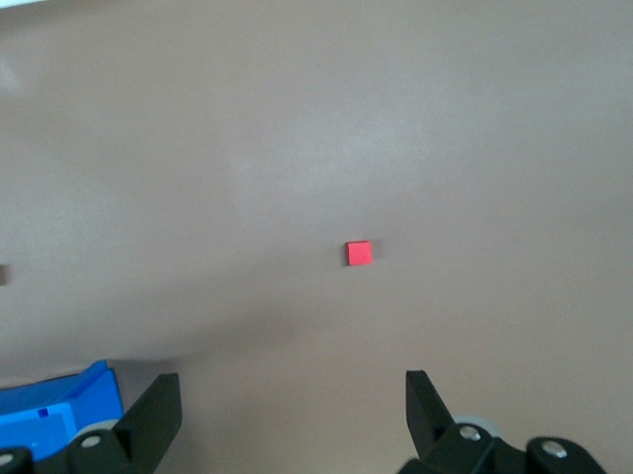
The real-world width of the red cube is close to 4 cm.
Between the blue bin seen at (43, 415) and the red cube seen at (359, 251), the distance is 50 cm.
